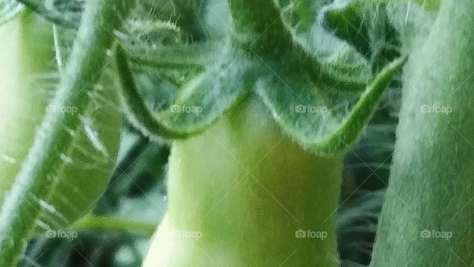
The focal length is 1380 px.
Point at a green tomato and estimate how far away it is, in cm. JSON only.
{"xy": [243, 257], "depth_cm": 16.7}
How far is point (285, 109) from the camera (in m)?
0.158
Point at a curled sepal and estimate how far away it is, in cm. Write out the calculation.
Position in the image: (323, 109)
Edges: (271, 112), (376, 105)
Size in the image = √((376 − 271)² + (112 − 105)²) = 105 px
Physical size ≈ 1.2 cm
Depth = focal length × physical size ÷ size in the image = 1380 × 1.2 ÷ 105 = 15.8 cm
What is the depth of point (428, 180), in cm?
15.3
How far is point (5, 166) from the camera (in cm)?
17.4
